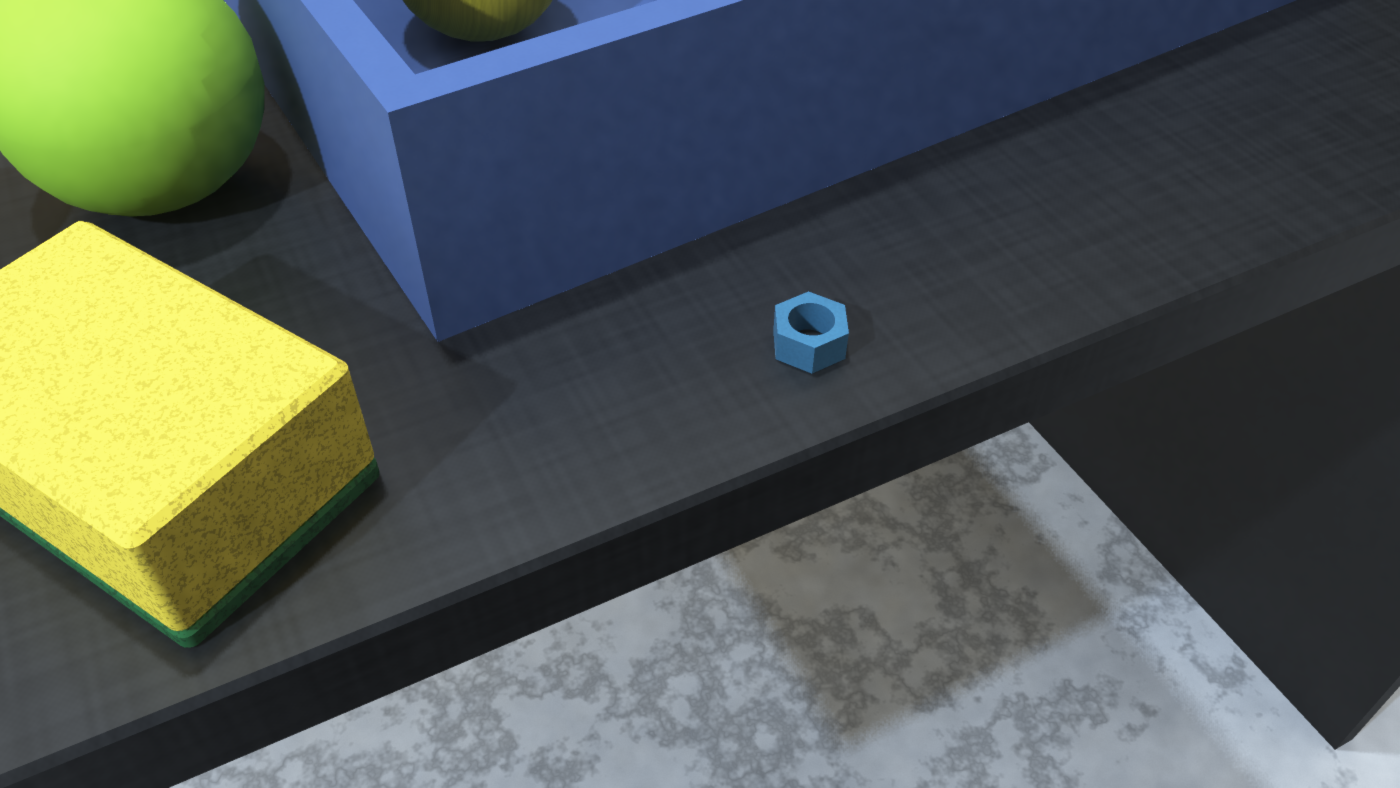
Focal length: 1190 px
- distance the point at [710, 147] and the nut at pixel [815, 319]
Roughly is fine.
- Approximately 6 cm.
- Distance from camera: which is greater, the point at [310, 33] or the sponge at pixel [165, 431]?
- The point at [310, 33].
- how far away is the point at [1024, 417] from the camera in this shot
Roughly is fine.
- Approximately 35 cm.
